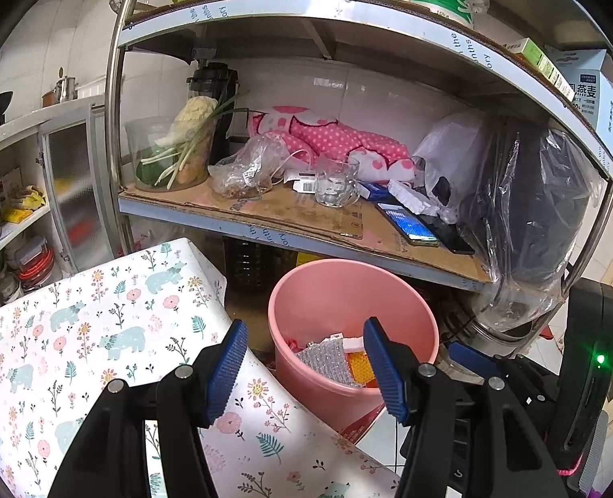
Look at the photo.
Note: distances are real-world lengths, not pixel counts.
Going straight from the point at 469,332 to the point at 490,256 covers 197 mm.
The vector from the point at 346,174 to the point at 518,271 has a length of 389 mm.
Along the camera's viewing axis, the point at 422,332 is 306 mm out.
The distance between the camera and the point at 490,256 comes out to 389 mm.
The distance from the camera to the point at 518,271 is 348 mm.
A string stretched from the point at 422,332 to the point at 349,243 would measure 178 mm.
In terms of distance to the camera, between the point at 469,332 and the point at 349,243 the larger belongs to the point at 469,332.
